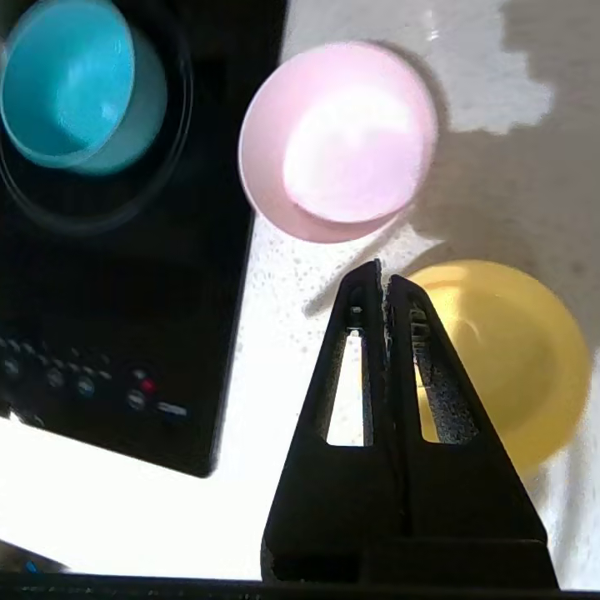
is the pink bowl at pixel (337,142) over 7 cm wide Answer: yes
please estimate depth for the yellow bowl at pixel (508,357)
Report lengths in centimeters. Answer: approximately 29.5 cm
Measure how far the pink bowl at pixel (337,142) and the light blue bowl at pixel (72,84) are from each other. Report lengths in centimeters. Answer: approximately 22.1 cm
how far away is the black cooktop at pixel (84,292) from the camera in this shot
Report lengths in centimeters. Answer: approximately 41.9 cm
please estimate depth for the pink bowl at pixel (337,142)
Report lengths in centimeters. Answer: approximately 36.1 cm
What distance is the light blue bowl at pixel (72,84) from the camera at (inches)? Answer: approximately 16.4 in
